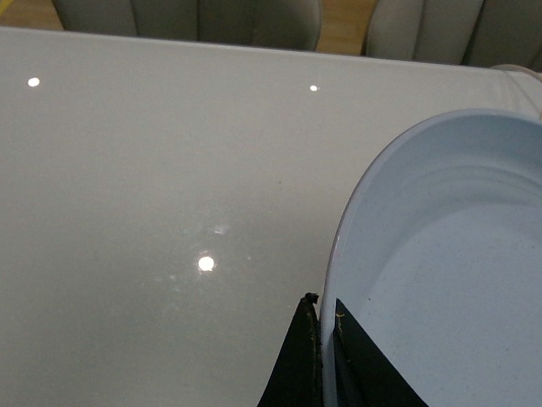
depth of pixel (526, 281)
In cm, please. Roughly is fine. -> Somewhere near 15 cm.
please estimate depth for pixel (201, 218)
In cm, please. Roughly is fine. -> Pixel (201, 218) sits about 44 cm away.
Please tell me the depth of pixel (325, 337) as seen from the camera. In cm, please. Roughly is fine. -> Its depth is about 8 cm.
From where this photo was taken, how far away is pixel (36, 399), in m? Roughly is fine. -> Close to 0.33 m.
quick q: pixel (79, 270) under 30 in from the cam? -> yes
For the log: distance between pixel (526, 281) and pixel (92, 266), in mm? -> roughly 371 mm
